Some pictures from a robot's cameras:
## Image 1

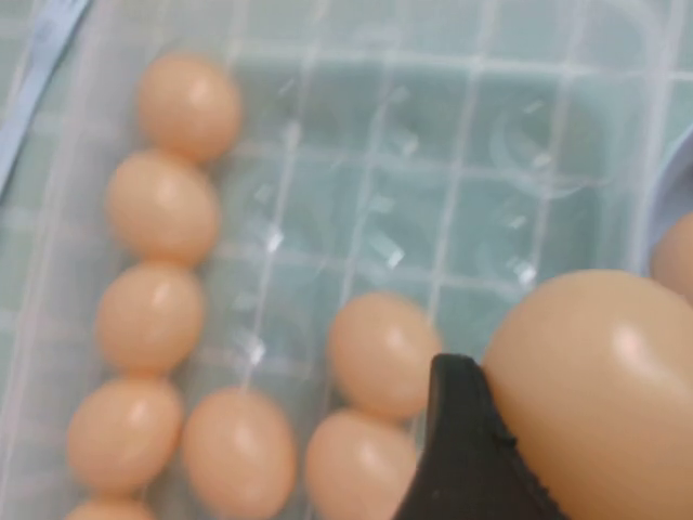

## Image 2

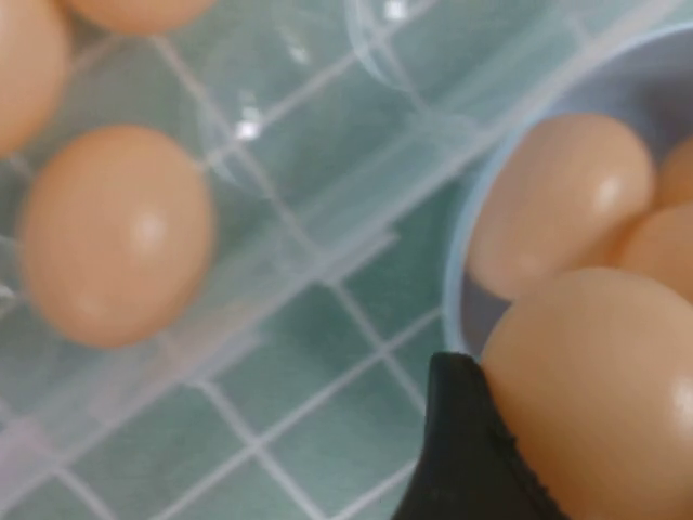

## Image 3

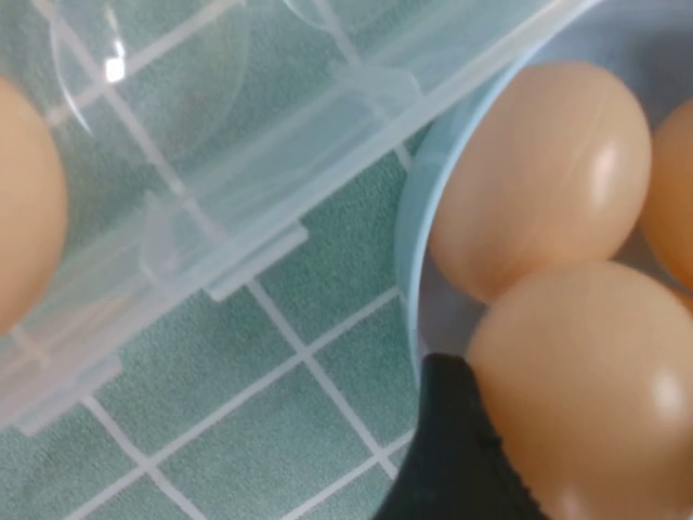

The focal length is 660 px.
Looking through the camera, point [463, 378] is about 10.5 cm away.
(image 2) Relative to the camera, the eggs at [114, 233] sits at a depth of 13.9 cm.
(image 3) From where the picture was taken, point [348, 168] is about 8.8 cm away.
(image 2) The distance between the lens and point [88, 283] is 13.9 cm.
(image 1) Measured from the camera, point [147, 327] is 27.7 cm away.
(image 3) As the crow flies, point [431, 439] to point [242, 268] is 3.4 cm.
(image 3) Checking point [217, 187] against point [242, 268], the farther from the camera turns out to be point [217, 187].
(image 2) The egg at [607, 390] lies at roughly 10.0 cm from the camera.
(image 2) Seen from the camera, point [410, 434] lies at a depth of 20.1 cm.
